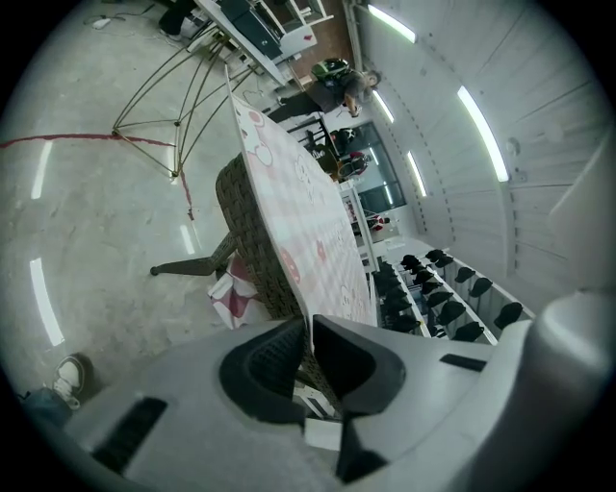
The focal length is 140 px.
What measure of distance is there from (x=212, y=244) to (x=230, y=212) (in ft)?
2.089

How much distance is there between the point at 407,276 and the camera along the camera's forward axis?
169.1cm

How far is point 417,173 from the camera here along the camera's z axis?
293.5 centimetres

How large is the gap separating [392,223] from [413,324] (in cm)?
437.0

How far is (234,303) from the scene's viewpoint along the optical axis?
0.927 ft

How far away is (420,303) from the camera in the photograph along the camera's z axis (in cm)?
516.7

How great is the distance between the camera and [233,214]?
0.406 feet

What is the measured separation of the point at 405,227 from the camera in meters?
4.593

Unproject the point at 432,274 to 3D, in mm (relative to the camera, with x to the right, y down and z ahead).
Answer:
(1472, 341, 1385)

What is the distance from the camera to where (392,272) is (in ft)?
6.091

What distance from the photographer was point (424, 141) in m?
2.396

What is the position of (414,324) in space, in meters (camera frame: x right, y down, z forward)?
(0.827, 0.613, 0.895)

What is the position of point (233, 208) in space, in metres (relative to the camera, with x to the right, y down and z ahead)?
(-0.068, -0.034, 0.123)

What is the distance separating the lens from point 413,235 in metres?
4.554

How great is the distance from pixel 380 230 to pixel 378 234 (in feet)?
0.590
